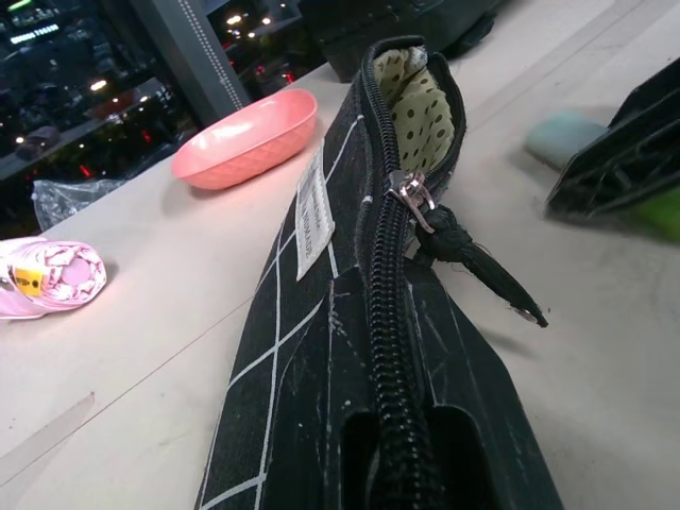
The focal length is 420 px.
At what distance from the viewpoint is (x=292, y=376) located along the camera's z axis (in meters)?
0.07

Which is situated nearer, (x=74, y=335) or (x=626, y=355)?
(x=626, y=355)

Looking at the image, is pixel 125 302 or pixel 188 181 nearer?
pixel 125 302

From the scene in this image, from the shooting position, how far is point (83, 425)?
0.20 m

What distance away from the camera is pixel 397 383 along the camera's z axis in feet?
0.20

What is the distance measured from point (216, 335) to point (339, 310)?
0.537 feet

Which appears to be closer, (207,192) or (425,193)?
(425,193)

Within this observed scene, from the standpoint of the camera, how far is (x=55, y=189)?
2.424 ft

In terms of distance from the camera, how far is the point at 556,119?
231 mm

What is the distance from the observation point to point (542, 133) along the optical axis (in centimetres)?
23.1

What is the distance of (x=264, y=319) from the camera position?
6.39 inches

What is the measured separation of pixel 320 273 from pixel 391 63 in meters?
0.08

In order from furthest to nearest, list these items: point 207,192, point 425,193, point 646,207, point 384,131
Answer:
1. point 207,192
2. point 646,207
3. point 384,131
4. point 425,193

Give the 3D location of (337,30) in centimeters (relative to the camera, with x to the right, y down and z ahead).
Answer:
(0.1, -24.6, 45.3)

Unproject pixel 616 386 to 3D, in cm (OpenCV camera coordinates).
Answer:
(8.1, 3.7, 11.9)

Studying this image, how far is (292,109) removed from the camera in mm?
434

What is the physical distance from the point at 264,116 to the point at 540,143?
0.995ft

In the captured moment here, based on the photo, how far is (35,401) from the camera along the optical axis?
235 mm

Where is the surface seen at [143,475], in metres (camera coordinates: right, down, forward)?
(-0.076, 0.086, 0.164)

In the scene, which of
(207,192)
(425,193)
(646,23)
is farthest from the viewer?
(207,192)

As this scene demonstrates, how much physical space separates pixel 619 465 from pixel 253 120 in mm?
430

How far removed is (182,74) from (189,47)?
0.06 metres

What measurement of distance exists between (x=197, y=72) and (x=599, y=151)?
0.70m
